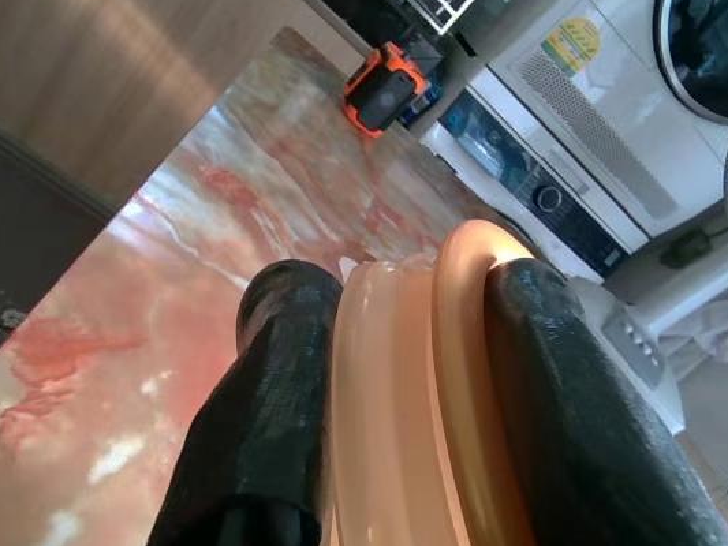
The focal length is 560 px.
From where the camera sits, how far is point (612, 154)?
107.6 cm

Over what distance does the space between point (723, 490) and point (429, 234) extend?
2.075 feet

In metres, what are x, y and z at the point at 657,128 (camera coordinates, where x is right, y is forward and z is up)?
(0.562, 1.031, 0.275)

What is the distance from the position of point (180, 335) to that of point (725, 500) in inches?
34.29

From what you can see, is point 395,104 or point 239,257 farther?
point 395,104

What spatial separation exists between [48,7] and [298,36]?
0.60 meters

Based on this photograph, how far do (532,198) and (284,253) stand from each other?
893mm

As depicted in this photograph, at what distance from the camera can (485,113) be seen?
1.07 m

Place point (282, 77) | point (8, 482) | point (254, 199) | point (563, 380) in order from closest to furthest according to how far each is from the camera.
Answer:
point (563, 380) < point (8, 482) < point (254, 199) < point (282, 77)

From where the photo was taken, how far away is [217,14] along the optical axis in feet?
3.46

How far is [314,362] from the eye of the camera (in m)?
0.07

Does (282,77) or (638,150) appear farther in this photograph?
(638,150)

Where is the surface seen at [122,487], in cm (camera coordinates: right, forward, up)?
(-8.0, 18.3, -7.2)

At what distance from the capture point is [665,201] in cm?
111.1

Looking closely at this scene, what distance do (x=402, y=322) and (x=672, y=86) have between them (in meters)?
1.12

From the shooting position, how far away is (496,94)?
105.7 cm

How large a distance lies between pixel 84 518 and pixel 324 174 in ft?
1.22

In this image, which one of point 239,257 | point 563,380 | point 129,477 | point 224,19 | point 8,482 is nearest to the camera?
point 563,380

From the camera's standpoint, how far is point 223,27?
1069 mm

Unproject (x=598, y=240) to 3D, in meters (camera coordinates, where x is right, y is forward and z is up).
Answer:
(0.516, 1.190, 0.070)

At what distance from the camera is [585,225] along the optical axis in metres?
1.17

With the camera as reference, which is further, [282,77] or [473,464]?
[282,77]

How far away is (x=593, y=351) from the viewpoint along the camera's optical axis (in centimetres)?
6.9
